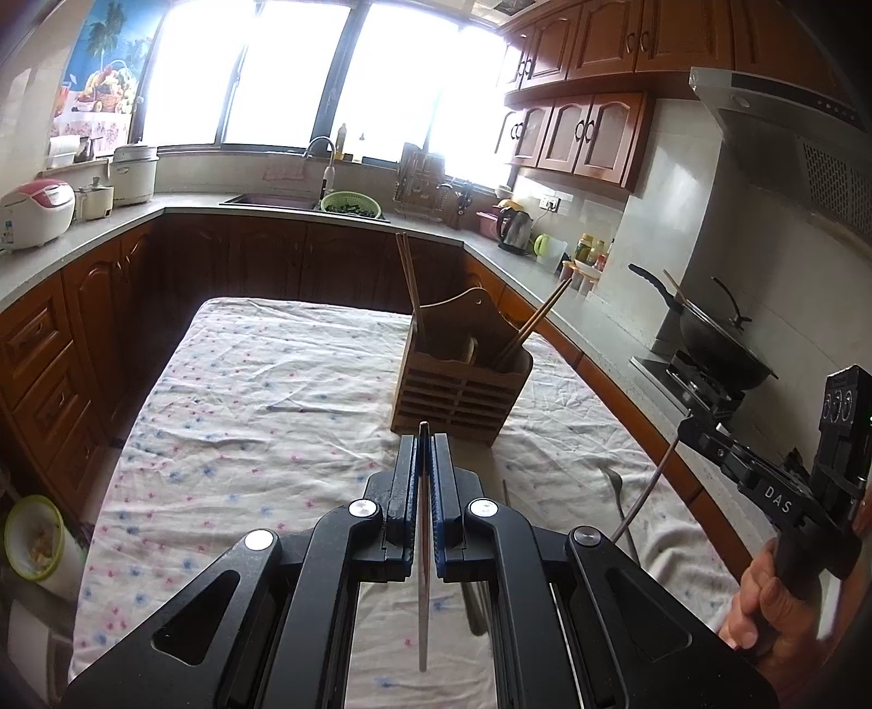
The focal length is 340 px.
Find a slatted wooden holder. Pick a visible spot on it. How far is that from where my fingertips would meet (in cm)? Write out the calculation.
Where the fingertips would meet: at (419, 446), depth: about 13.1 cm
Slatted wooden holder: at (464, 400), depth: about 40.4 cm
Forward = object depth - fingertip depth = 40.4 - 13.1 = 27.3 cm
Right of the fingertips: about 5.5 cm
Down from the fingertips: about 1.6 cm
Distance = sqrt(forward^2 + right^2 + down^2) = sqrt(27.3^2 + 5.5^2 + 1.6^2) = 27.9 cm
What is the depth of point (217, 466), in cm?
29.9
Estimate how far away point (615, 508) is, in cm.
38.0
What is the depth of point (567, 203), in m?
1.594
